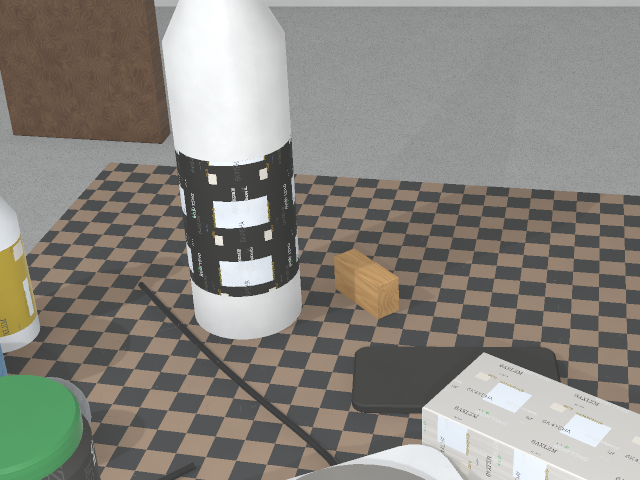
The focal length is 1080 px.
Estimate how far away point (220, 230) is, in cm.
80.3
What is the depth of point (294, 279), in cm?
85.5
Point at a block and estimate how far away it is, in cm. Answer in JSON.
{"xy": [366, 283], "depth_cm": 86.3}
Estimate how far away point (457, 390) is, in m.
0.66
